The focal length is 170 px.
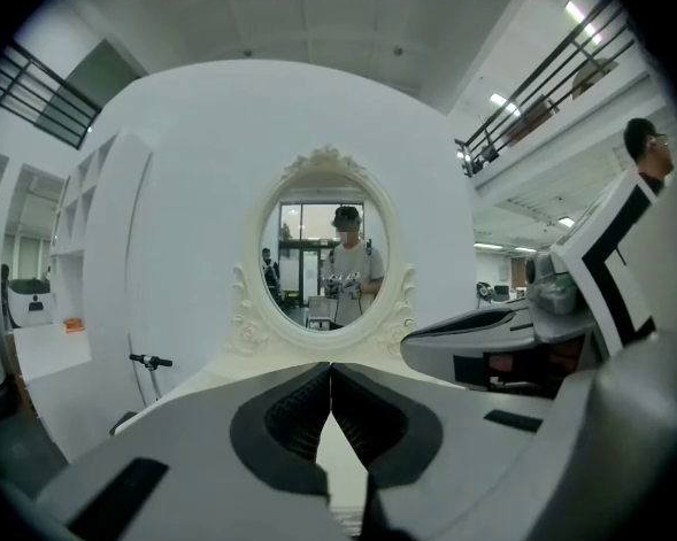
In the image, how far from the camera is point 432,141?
65.0 cm

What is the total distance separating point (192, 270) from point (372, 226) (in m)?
0.725

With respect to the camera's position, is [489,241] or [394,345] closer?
[394,345]

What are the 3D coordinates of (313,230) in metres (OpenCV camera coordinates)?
(-0.090, -0.146, 0.616)

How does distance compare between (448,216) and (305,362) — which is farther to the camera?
(448,216)

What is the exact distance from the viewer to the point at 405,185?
24.18 inches

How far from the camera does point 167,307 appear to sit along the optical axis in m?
0.551

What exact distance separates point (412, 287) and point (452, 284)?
0.206 metres

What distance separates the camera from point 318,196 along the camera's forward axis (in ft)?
2.001

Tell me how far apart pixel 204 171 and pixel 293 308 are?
0.718 meters

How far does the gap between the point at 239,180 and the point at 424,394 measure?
79.1 cm

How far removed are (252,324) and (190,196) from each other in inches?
24.42

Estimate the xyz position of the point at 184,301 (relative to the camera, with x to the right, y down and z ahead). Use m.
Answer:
(-0.629, 0.122, 0.558)

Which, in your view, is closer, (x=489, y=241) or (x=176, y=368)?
(x=176, y=368)

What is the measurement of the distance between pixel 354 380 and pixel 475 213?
353.5 centimetres

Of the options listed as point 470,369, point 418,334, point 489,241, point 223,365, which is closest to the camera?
point 470,369

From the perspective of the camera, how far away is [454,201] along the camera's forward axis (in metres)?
0.644

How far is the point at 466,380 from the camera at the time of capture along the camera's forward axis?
0.263ft

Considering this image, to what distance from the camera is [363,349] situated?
559mm

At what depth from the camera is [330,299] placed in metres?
0.610

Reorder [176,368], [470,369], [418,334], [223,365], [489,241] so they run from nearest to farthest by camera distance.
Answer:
[470,369] → [418,334] → [223,365] → [176,368] → [489,241]

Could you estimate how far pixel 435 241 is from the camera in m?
0.620

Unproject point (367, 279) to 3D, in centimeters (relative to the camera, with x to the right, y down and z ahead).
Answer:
(10.1, 3.2, 60.7)
